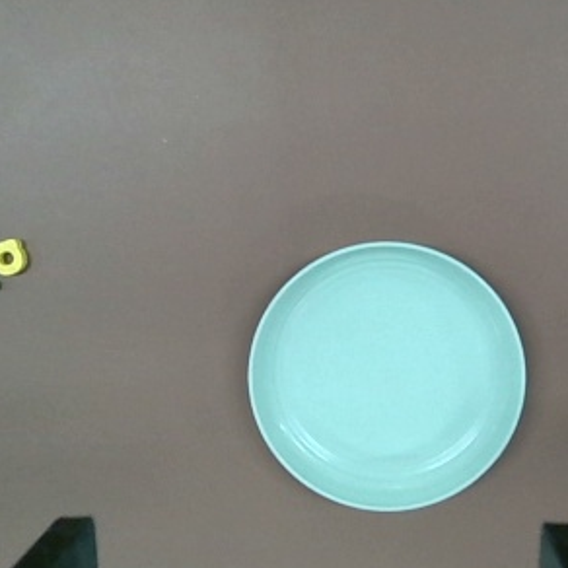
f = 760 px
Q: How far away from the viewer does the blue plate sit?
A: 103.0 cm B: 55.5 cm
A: B
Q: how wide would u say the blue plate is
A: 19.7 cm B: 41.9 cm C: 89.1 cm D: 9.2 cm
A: A
